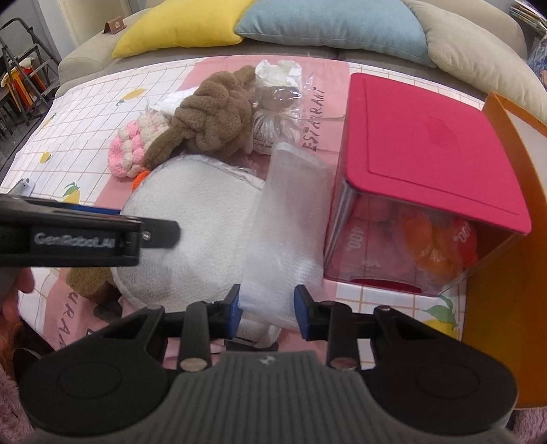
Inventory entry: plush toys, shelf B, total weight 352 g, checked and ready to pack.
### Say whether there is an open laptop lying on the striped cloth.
No, there is no open laptop on the striped cloth.

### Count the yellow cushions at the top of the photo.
There is one yellow cushion.

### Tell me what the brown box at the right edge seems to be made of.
It seems to be made of cardboard.

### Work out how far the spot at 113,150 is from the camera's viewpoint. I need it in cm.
26.8

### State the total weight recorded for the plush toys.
The recorded total weight is 352 g.

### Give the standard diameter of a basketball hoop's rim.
18 inches (about 46 cm)

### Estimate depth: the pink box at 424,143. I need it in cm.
11.6

